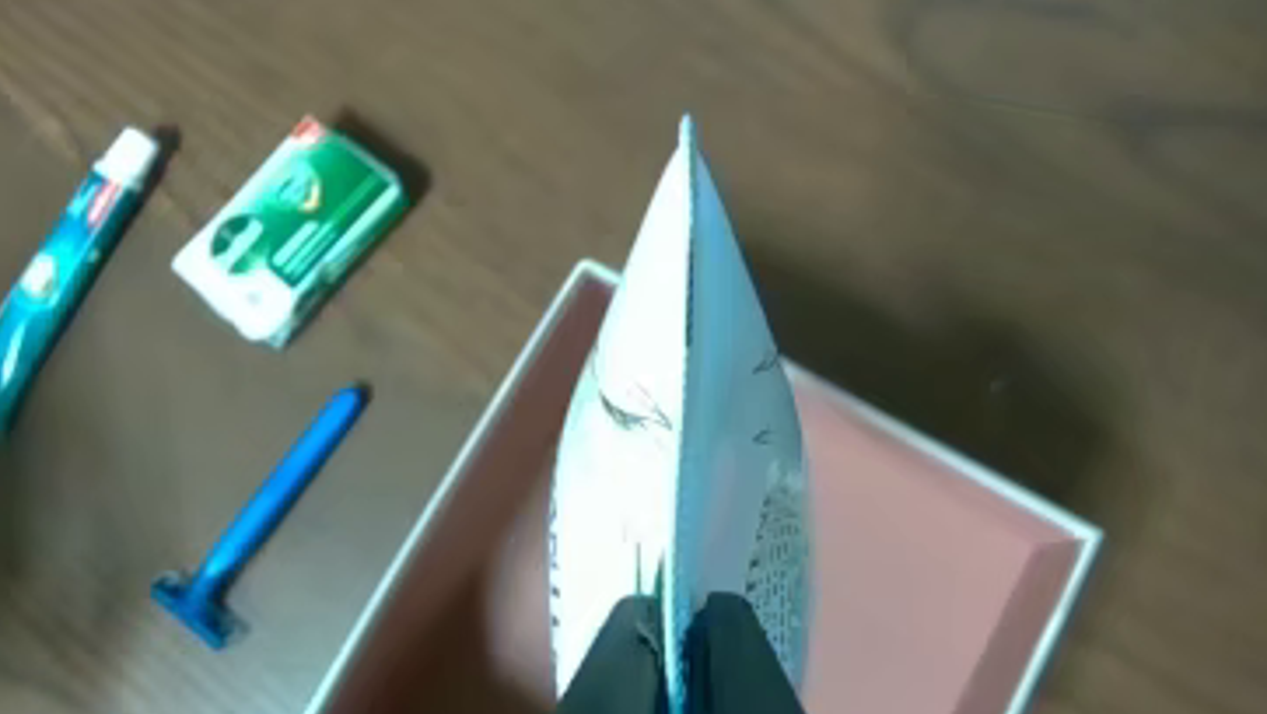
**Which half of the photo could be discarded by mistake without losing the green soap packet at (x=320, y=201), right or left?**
right

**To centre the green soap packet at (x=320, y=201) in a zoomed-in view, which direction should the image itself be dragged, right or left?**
right

